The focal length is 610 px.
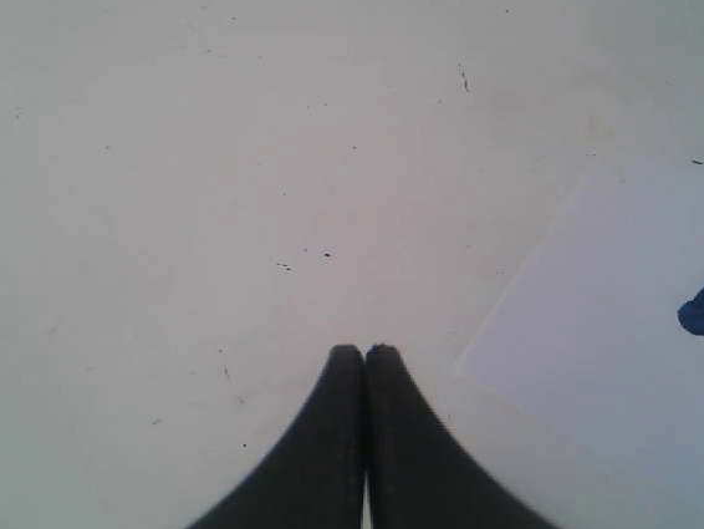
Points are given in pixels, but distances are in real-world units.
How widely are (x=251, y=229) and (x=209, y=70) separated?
0.652 ft

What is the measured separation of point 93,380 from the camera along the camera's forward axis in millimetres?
282

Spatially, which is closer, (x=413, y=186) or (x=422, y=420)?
(x=422, y=420)

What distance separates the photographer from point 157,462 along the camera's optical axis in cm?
25.3

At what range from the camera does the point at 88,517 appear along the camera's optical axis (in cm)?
23.9

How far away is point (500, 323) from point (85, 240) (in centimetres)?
23.1

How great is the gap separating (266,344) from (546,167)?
0.211m

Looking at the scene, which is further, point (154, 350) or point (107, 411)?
point (154, 350)

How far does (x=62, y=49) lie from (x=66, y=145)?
154 mm

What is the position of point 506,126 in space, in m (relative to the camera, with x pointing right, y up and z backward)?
(0.106, 0.095, -0.416)

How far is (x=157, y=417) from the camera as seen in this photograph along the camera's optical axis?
267 millimetres

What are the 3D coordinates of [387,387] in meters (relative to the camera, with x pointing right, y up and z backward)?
(0.006, -0.019, -0.098)

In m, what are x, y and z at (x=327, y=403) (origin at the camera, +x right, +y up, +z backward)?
(-0.004, -0.021, -0.093)

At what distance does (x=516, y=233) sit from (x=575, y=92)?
0.165m

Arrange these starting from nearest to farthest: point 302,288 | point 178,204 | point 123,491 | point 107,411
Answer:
point 123,491
point 107,411
point 302,288
point 178,204

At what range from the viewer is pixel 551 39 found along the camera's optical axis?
504 millimetres

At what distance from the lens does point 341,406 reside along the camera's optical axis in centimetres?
9.2

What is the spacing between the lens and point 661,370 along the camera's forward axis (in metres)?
0.278

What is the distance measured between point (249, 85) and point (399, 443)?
42.4 centimetres

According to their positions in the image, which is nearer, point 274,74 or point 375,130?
point 375,130

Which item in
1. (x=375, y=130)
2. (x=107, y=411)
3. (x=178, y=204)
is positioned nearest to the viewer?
(x=107, y=411)

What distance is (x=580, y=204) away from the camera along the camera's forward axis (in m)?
0.358

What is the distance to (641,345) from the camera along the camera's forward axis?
11.32 inches
